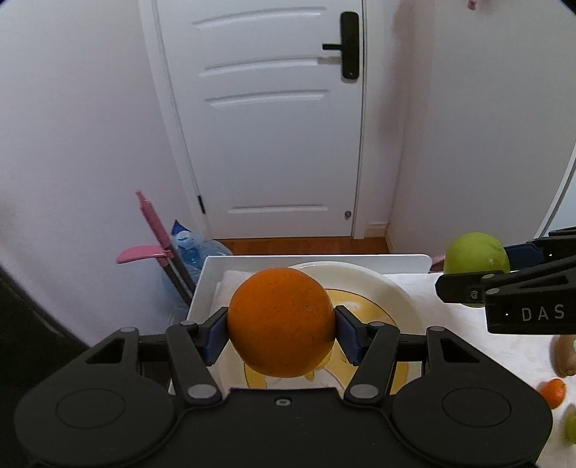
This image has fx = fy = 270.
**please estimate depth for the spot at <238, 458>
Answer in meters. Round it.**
Estimated at 0.04 meters.

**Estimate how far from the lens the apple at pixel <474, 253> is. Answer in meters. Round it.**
Maybe 0.14 meters.

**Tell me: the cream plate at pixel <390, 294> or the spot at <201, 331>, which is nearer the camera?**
It looks like the spot at <201, 331> is nearer.

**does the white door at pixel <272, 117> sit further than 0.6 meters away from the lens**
yes

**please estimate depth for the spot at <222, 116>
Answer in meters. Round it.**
Its depth is about 1.04 meters.

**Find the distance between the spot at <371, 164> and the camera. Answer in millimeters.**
Roughly 1164 millimeters from the viewpoint.

